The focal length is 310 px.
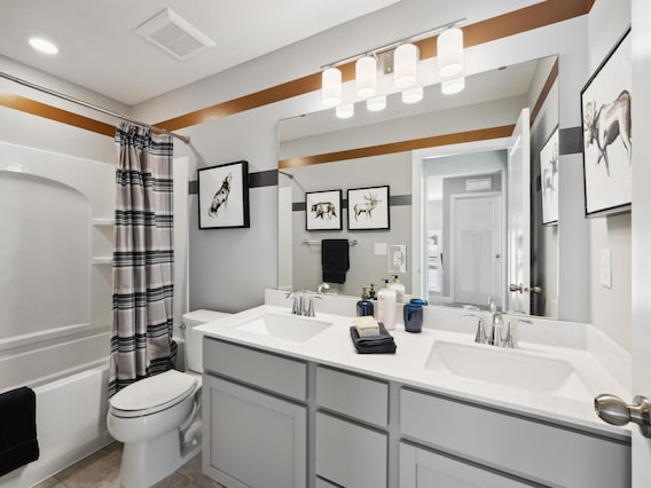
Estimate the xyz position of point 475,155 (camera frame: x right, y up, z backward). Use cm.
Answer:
(70, 42, -149)

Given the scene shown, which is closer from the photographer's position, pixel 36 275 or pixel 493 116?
pixel 493 116

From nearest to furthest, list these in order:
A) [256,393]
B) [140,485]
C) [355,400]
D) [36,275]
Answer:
[355,400], [256,393], [140,485], [36,275]

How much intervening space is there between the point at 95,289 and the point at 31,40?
170cm

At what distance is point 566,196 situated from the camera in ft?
4.25

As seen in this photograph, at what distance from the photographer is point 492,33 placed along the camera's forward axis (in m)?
1.43

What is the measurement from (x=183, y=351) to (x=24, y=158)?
5.62 ft

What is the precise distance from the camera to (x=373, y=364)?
1102 mm

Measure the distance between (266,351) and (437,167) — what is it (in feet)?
3.95

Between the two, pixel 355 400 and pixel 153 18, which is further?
pixel 153 18

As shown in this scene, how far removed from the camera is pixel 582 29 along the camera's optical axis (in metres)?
1.27

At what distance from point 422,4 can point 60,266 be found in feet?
9.43

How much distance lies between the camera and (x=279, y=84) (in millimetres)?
1996

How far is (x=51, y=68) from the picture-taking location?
6.82ft

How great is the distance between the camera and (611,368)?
1.05 meters

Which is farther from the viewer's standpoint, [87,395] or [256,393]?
[87,395]

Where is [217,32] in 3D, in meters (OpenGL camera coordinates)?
(-0.65, 1.27, -1.80)

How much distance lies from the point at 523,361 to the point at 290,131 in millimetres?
1694

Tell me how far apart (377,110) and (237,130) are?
3.41ft

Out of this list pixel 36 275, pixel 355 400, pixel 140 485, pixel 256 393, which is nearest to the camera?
pixel 355 400

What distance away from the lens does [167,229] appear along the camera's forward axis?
7.27 ft

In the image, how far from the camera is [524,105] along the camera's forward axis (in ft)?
4.57

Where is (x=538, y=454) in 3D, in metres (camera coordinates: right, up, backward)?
(0.57, -0.57, -0.85)
